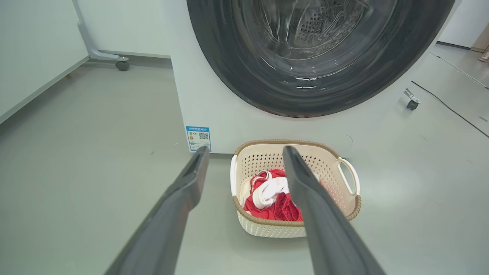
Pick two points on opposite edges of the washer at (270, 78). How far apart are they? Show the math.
Physical size ≈ 58.8 cm
Opposite edges: (175, 78), (412, 78)
Apparent size = 412 − 175 = 237 px
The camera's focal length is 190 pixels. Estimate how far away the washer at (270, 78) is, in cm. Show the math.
Depth = focal length × physical size ÷ apparent size = 190 × 58.8 ÷ 237 = 47.1 cm
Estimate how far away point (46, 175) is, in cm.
52.2
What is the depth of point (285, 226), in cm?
37.6
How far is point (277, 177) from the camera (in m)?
0.508
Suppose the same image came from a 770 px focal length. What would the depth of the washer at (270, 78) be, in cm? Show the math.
Depth = focal length × physical size ÷ apparent size = 770 × 58.8 ÷ 237 = 191.0 cm
